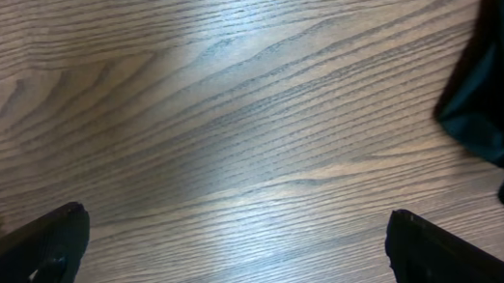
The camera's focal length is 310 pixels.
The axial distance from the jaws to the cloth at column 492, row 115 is 16.2 cm.
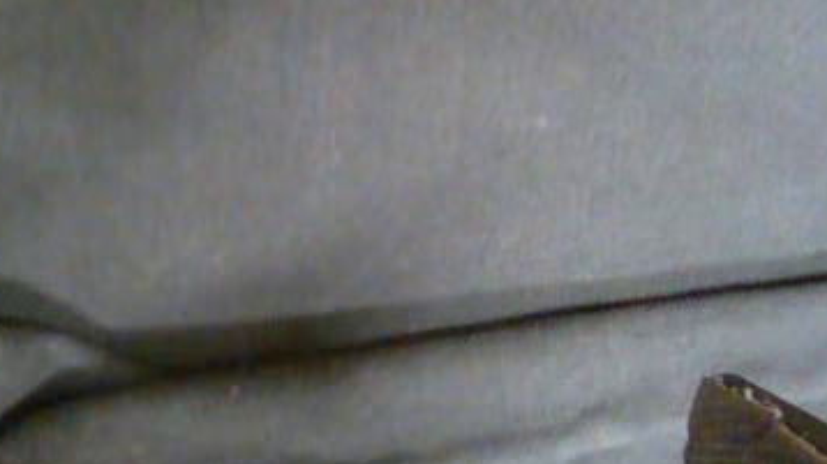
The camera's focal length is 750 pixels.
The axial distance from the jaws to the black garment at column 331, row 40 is 9.8 cm.
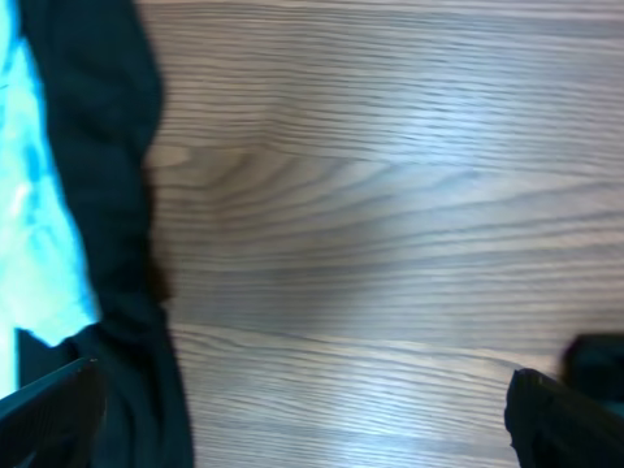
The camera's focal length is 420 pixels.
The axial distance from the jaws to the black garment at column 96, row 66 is 19.7 cm.
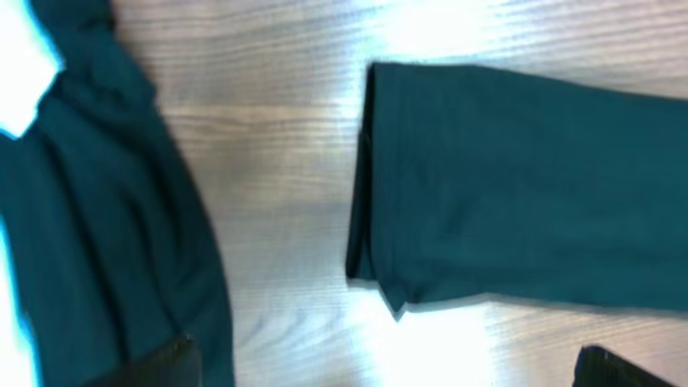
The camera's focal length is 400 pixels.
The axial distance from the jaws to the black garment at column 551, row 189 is 20.1 cm.
